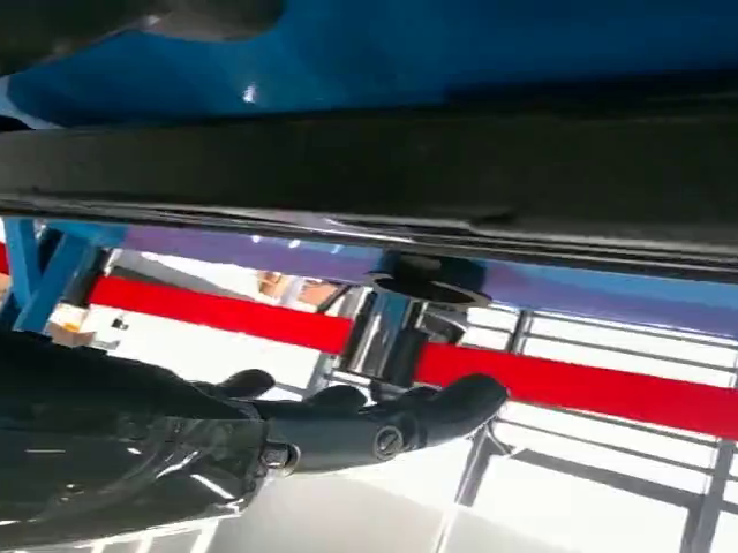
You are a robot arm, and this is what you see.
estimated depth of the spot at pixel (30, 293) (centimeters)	44.5
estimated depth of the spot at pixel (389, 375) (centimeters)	42.5
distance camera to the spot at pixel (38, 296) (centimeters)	44.9
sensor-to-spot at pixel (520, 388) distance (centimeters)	40.6
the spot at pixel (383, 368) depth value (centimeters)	42.6
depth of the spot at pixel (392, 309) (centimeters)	43.8
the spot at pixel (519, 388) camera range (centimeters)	40.7
